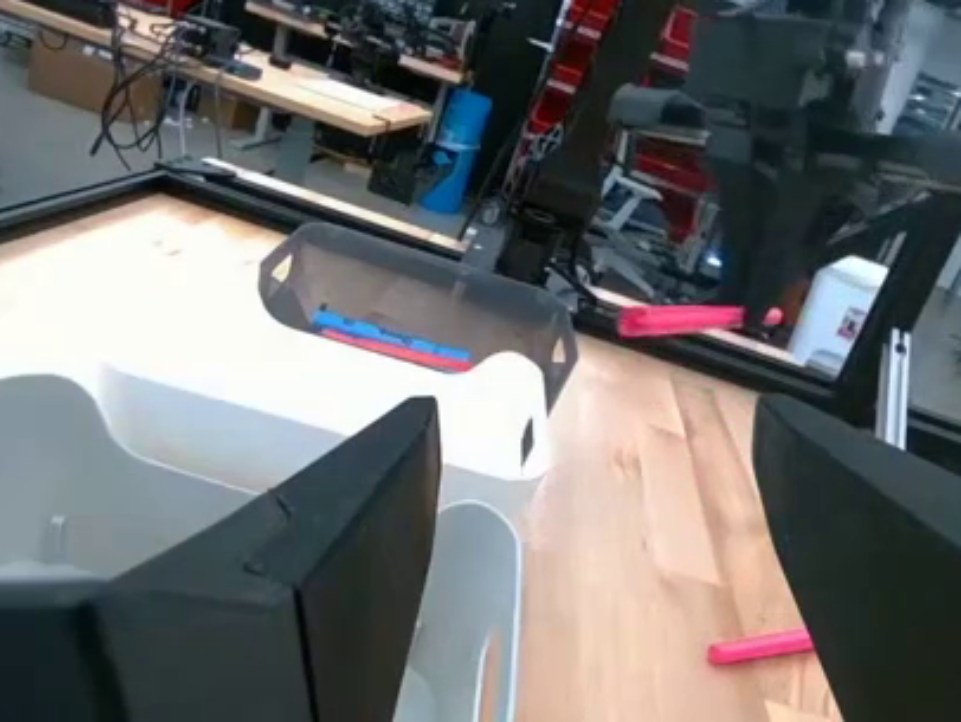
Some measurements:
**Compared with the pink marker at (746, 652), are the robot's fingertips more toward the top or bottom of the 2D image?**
top

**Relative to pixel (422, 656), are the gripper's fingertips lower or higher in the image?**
higher

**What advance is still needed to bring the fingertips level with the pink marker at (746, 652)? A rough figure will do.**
20 cm

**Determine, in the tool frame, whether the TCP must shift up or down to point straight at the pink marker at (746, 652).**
down

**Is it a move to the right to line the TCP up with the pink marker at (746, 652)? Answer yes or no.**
yes

